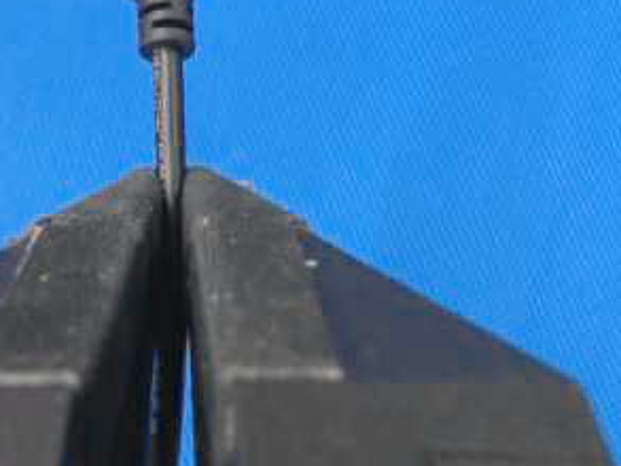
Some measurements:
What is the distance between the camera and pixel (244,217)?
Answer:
130 mm
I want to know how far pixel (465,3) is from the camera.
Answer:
278 mm
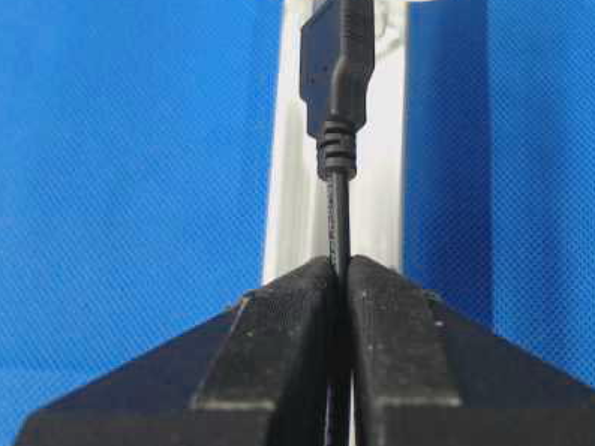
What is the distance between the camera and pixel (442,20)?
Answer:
259 mm
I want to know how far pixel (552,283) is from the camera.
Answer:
228 mm
